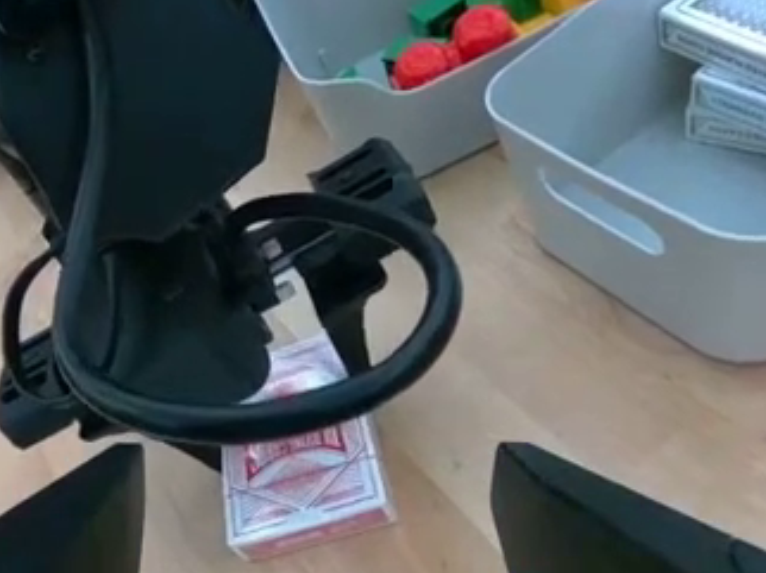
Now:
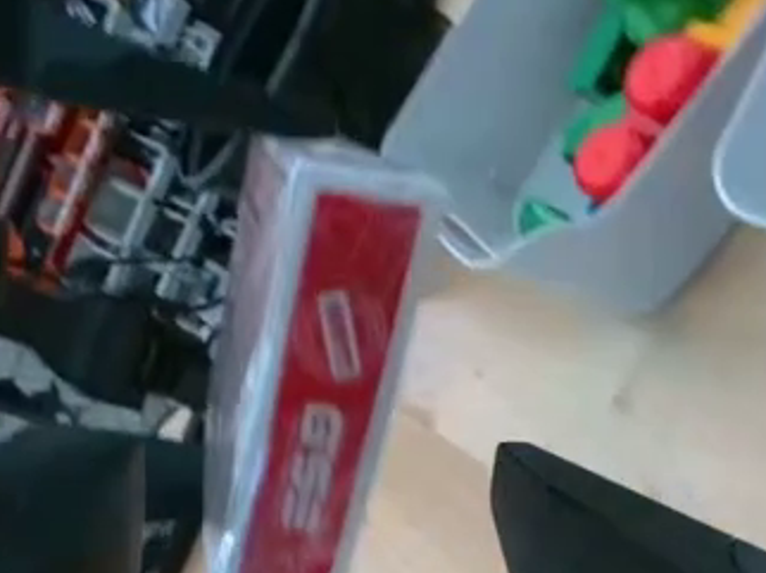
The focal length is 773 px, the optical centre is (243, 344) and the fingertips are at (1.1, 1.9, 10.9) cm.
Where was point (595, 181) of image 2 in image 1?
[407, 73]
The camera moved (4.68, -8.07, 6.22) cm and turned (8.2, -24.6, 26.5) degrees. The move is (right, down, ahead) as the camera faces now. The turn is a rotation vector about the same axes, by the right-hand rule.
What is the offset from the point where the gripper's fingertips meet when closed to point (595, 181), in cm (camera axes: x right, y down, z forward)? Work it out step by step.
In image 1: (407, 73)
Lens distortion: small
Without the rotation = (407, 73) rotated by (-8.2, 24.6, -26.5) degrees = (639, 26)
Shift in y = 26 - 181 = -155 px
Pixels from centre = 26 - 344 = -318 px
Depth = (focal length * move down - pixels from centre * move ahead) / shift = (773 * (-8.07) - (-318) * 6.22) / (-155) = (-6238.11 - (-1977.96)) / (-155) = -4260.15 / (-155) = 27.5 cm
Right of the camera = (x - centre x) * depth / focal length = (595 - 243) * 27.5 / 773 = 12.5 cm
Down from the camera = (y - centre y) * depth / focal length = (181 - 344) * 27.5 / 773 = -5.8 cm
From the fingertips = (right, down, depth) - fingertips = (12.5, -5.8, 27.5) - (1.1, 1.9, 10.9) = (11.4, -7.7, 16.6) cm
Would closing now pinch that exact spot? no
